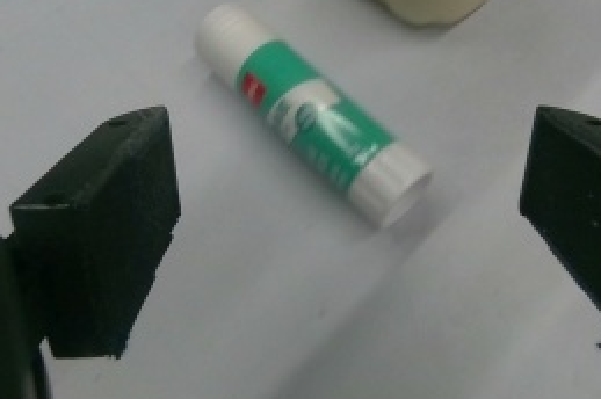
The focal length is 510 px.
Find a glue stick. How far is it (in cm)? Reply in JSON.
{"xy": [316, 112], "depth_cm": 16.1}
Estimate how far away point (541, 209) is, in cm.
10.4
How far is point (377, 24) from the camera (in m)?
0.207
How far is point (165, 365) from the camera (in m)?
0.153
